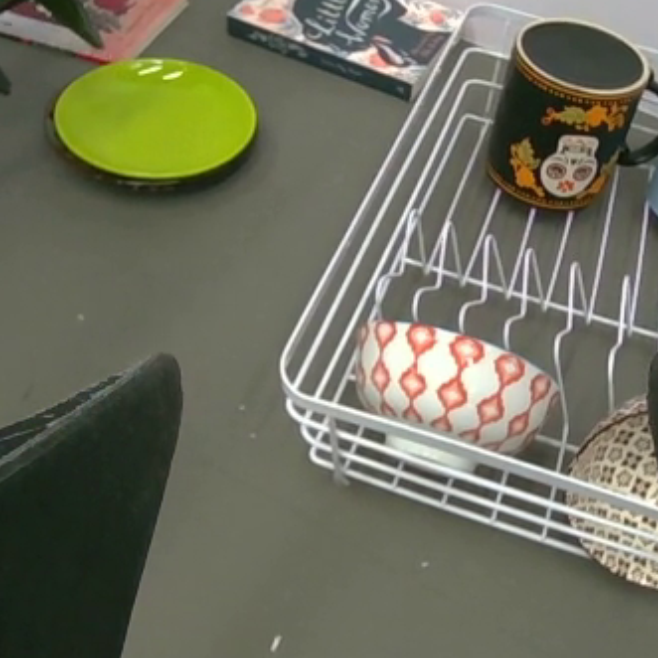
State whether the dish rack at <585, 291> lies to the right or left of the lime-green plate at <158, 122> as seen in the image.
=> Right.
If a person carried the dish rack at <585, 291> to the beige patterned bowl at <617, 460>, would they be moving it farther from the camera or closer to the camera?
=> Closer.
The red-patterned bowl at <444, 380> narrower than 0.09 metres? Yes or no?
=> Yes.
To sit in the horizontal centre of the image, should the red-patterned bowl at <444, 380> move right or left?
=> Left.
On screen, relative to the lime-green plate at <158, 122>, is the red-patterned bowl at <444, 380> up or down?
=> Down.
